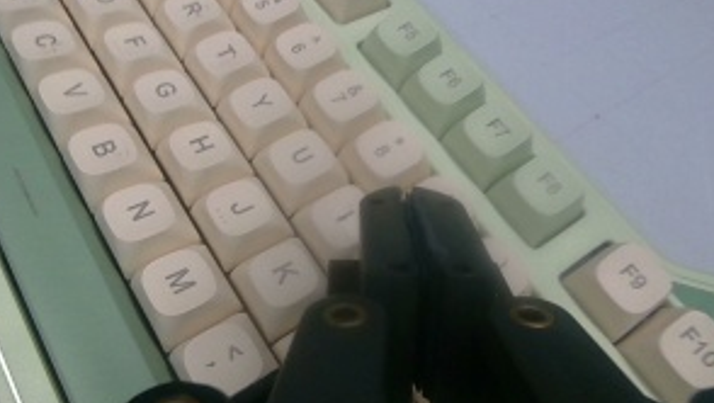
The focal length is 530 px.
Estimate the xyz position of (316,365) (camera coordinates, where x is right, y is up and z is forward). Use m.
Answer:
(-0.005, -0.019, 0.061)

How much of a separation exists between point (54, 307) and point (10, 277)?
0.063 feet

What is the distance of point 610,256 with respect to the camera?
0.12 m

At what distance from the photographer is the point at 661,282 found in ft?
0.38

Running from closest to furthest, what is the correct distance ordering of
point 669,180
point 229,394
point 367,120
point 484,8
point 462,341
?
point 462,341 → point 229,394 → point 367,120 → point 669,180 → point 484,8

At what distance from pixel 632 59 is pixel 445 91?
0.427 ft

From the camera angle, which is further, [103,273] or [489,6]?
[489,6]

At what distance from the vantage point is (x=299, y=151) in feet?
0.41

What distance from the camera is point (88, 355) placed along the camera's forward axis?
0.10m

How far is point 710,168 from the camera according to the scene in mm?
196

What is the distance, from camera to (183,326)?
0.335ft

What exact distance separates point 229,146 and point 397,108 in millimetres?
45

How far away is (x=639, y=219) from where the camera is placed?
177 mm

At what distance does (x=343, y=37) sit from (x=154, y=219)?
0.249 ft

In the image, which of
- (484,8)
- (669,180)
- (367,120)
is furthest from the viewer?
(484,8)

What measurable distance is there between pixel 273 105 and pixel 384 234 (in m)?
0.06

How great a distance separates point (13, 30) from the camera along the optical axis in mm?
133

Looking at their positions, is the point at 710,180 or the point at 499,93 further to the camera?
the point at 710,180

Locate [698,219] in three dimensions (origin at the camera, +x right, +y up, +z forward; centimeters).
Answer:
(11.9, -0.6, 18.2)

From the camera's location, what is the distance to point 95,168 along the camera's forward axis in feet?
0.38

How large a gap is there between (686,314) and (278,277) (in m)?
0.09

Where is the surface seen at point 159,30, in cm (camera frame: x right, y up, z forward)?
(-5.5, 4.7, 14.6)

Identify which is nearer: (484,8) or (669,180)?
(669,180)
